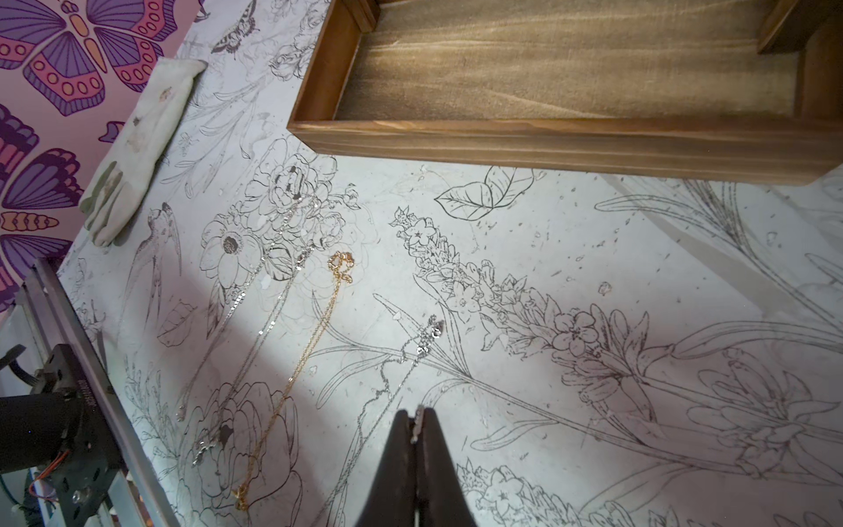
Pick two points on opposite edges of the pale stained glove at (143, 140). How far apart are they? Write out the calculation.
True span ≈ 25.1 cm
Edge pixels: (90, 237), (188, 59)
Apparent span = √((188 − 90)² + (237 − 59)²) = 203 px
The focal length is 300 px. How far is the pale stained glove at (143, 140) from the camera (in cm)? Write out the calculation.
Distance from the camera = focal length × true span / apparent span = 300 × 25.1 / 203 = 37.1 cm
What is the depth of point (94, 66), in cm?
43.9
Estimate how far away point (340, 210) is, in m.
0.242
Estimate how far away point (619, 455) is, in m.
0.138
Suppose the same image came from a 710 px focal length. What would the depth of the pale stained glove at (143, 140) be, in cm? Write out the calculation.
Distance from the camera = focal length × true span / apparent span = 710 × 25.1 / 203 = 87.8 cm
